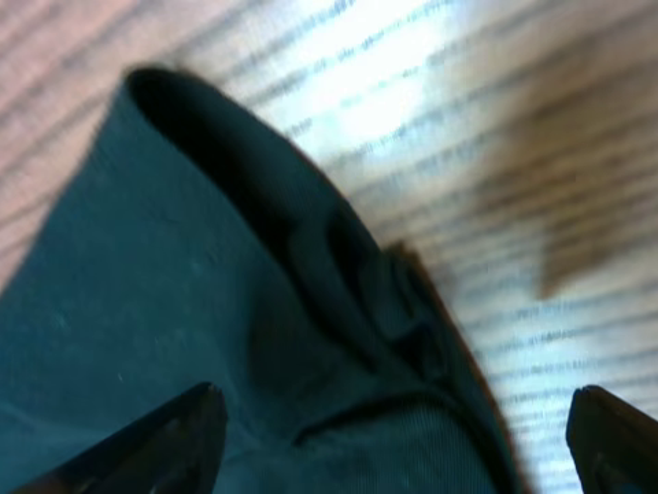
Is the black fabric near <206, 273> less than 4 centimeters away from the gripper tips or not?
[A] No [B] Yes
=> A
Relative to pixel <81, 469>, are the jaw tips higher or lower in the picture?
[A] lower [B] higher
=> B
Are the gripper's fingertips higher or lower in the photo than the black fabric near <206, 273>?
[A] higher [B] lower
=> B
